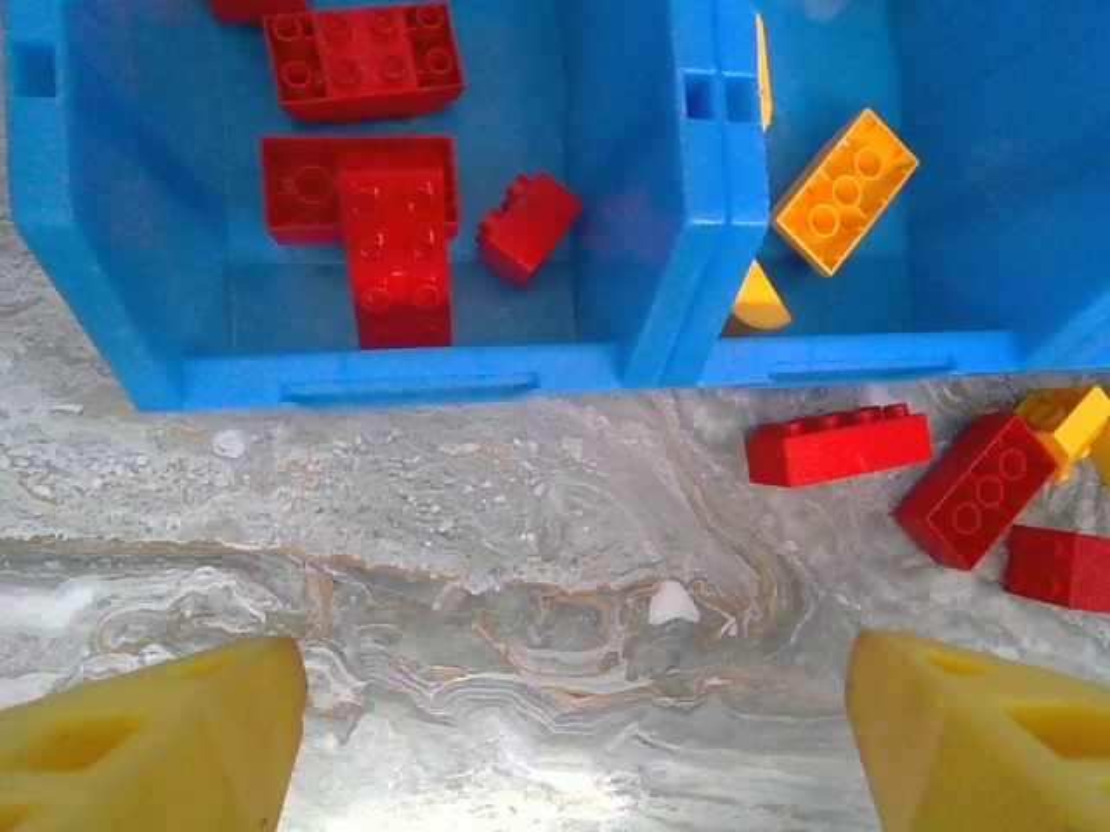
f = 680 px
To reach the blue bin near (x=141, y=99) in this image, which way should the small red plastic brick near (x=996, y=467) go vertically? Up.
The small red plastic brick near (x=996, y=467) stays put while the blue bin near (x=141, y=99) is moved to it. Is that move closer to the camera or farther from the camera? Farther.
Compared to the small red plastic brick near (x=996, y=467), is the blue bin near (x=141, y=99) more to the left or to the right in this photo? Left.
